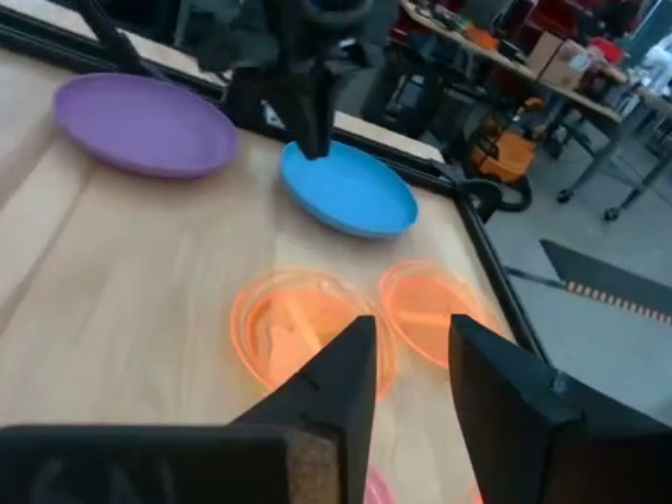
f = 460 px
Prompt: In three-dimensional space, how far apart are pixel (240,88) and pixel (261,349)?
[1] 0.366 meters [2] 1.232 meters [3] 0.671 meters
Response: 1

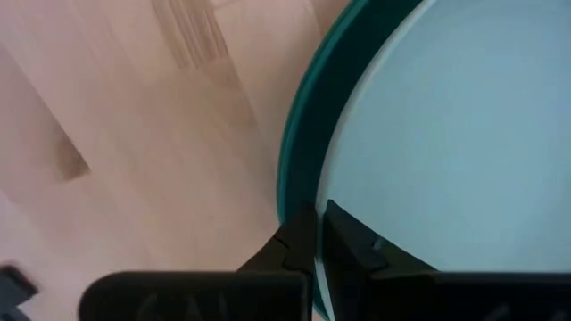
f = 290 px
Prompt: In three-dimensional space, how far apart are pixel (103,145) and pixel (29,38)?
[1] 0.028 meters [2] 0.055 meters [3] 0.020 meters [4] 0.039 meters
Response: 2

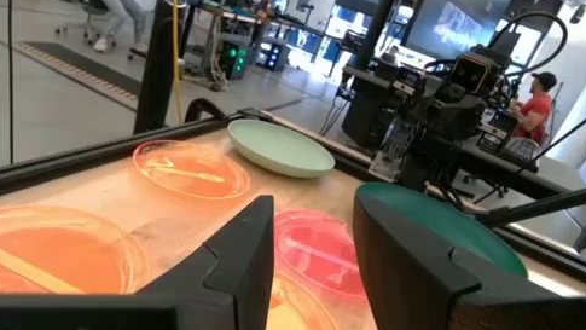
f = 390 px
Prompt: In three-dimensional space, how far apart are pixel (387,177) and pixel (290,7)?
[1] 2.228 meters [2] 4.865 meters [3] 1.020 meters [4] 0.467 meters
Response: 2

